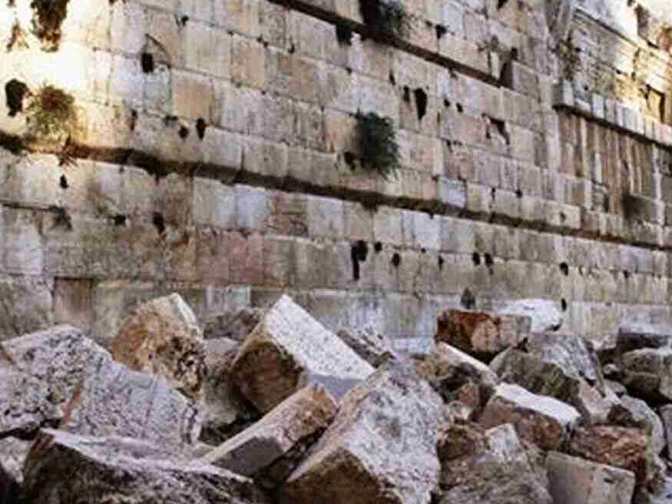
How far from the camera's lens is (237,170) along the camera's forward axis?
828 centimetres

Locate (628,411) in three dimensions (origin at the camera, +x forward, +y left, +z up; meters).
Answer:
(6.72, -1.70, -0.92)

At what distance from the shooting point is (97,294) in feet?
23.5

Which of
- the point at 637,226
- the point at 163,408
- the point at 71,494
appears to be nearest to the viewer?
the point at 71,494

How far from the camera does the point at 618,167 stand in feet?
46.6

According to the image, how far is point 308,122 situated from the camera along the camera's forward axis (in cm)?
903

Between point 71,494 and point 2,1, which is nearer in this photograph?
point 71,494

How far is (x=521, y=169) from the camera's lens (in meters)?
12.0

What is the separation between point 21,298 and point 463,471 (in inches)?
145

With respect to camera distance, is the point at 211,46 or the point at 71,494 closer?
the point at 71,494

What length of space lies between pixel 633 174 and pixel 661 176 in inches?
38.0

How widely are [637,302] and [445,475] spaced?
10605 millimetres

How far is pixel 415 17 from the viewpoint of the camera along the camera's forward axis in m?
10.5

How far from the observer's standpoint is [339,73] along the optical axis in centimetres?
948

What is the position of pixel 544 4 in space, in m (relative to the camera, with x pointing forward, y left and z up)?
(12.85, -2.34, 2.78)

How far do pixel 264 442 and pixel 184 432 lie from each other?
334 millimetres

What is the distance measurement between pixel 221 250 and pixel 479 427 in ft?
12.0

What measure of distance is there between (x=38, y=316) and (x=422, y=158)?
4.59 metres

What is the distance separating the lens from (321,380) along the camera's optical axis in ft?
15.2

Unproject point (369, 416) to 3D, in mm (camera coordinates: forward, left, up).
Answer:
(3664, -105, -524)

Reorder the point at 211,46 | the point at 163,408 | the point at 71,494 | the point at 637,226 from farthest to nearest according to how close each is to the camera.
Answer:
the point at 637,226, the point at 211,46, the point at 163,408, the point at 71,494

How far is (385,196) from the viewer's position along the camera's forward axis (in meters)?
9.82

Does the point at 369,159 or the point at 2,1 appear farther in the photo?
the point at 369,159
